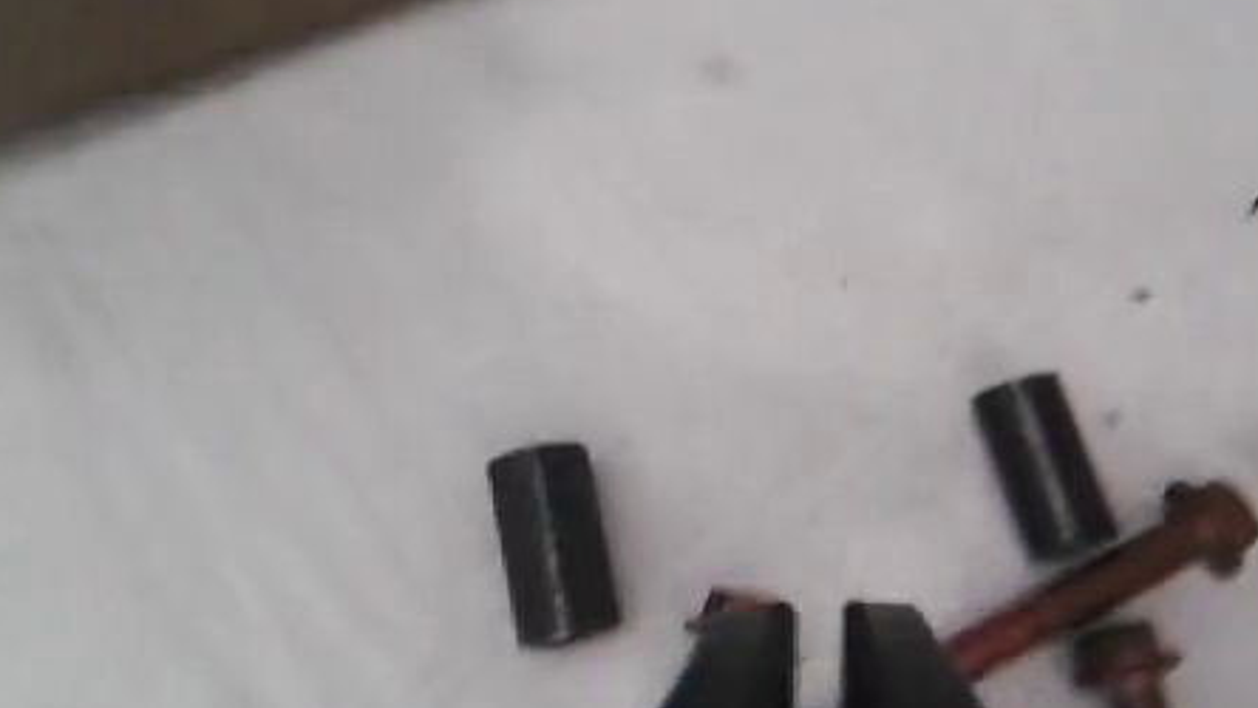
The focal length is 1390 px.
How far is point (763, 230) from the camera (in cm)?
24.7
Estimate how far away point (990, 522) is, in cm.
24.0
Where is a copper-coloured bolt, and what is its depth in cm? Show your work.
Pixel: (1208, 528)
Endpoints: (981, 620), (1251, 510)
Span in pixels = √((1251 − 981)² + (620 − 510)²) = 292 px
True span ≈ 4.9 cm
Depth = focal length × true span ÷ span in pixels = 1390 × 4.9 ÷ 292 = 23.3 cm
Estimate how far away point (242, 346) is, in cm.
22.9
